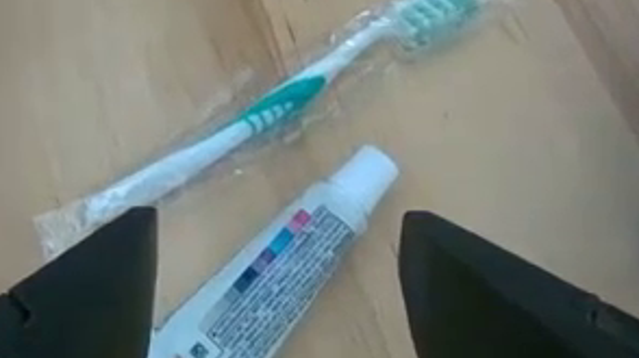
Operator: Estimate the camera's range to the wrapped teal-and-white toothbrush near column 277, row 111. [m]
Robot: About 0.245 m.
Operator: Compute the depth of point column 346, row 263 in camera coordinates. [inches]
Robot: About 9.3 in from the camera.
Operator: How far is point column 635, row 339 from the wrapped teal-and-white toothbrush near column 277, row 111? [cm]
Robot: ~18.4 cm
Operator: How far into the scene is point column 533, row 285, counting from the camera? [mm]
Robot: It's 83 mm away.
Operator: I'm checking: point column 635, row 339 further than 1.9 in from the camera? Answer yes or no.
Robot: yes
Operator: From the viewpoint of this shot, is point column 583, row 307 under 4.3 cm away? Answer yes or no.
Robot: no
